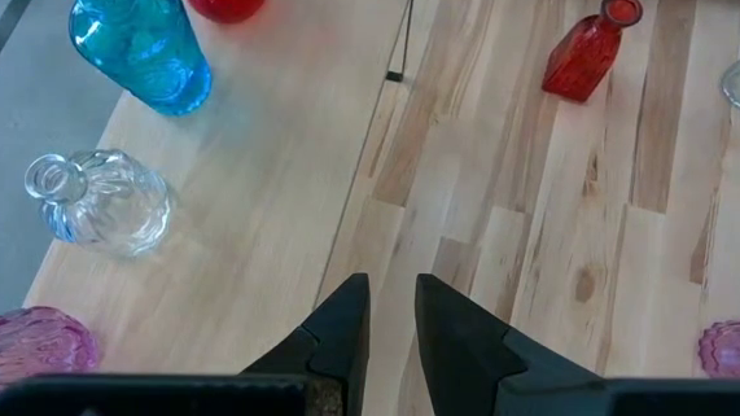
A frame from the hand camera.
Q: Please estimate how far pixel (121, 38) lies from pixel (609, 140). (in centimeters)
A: Approximately 47 centimeters.
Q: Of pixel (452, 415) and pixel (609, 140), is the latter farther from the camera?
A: Yes
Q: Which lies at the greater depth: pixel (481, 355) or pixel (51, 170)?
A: Pixel (51, 170) is the more distant one.
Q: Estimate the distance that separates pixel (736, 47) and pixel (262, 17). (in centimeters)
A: Approximately 54 centimeters.
